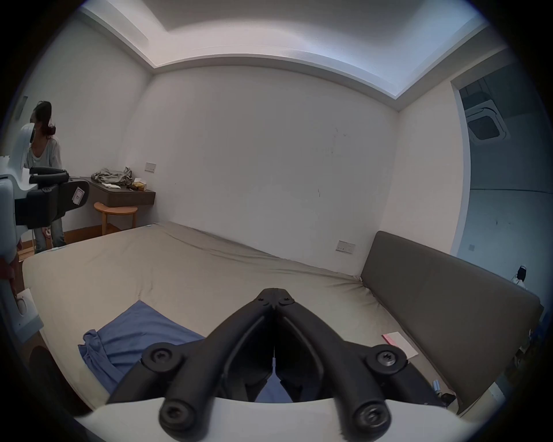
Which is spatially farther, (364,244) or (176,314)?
(364,244)

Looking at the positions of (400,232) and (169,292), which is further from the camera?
(400,232)

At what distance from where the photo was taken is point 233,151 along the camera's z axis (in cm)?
136.5

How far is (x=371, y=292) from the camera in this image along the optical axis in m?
1.115

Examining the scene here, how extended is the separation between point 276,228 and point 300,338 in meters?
1.364

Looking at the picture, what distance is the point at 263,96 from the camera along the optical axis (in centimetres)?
128.1

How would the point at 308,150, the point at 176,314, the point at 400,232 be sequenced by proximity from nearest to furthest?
the point at 176,314 → the point at 400,232 → the point at 308,150

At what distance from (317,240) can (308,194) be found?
408 mm

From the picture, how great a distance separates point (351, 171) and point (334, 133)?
1.259 feet

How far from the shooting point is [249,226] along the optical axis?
4.714 feet

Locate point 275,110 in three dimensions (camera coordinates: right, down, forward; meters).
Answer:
(-0.011, -1.036, 1.297)

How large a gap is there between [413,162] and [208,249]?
1.828 metres

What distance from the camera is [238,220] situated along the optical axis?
56.56 inches

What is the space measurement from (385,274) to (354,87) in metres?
1.785

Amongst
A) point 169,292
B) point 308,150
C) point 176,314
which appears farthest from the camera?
point 308,150

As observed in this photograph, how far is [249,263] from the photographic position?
3.766 feet

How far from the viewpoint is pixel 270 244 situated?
144.6 centimetres

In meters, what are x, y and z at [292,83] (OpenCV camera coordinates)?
(0.155, -1.374, 1.247)

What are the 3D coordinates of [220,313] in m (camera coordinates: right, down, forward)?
(-0.233, 0.379, 0.582)

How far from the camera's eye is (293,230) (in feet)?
4.661

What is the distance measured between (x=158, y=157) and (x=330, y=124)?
1.810m

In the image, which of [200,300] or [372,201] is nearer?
[200,300]

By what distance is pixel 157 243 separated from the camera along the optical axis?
934mm
